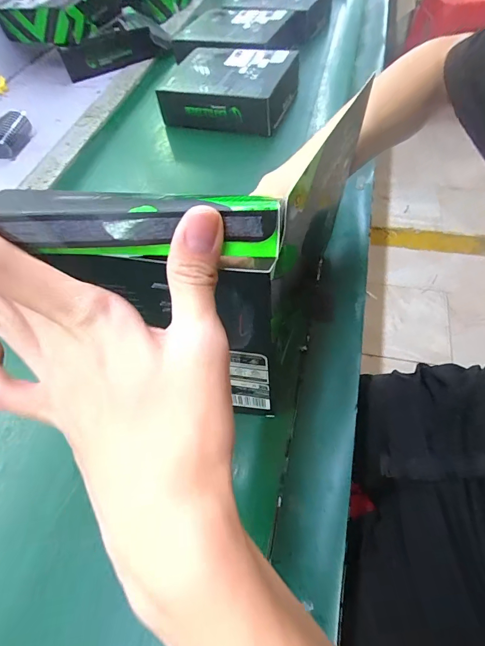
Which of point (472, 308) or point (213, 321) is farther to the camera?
point (472, 308)

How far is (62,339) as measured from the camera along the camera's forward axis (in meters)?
0.144

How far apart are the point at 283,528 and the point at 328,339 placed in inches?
6.64

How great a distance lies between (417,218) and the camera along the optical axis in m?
1.424

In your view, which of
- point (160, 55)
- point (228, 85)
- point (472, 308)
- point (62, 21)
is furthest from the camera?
point (472, 308)

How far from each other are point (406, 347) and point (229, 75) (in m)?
0.913

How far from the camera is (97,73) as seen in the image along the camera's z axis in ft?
2.330

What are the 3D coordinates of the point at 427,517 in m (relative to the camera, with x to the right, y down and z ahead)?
(0.223, 0.235, 0.424)

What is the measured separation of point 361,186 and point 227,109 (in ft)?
0.744

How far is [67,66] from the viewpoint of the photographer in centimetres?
68.6

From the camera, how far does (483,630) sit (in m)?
0.351

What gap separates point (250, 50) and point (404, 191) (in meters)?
1.056

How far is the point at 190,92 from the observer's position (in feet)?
1.754

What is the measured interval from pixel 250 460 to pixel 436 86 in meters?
0.374

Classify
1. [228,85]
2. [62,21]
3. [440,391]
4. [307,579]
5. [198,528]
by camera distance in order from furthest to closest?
1. [62,21]
2. [228,85]
3. [440,391]
4. [307,579]
5. [198,528]

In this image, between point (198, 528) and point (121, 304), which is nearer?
point (198, 528)

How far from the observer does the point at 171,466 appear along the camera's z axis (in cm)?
12.6

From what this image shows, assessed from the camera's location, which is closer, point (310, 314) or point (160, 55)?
point (310, 314)

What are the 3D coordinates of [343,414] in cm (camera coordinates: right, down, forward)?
(8.6, 7.8, 30.4)

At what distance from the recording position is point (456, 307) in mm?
1197

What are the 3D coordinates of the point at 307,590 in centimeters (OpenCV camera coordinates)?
(4.4, 18.0, 23.8)

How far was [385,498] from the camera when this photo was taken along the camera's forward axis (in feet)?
1.476
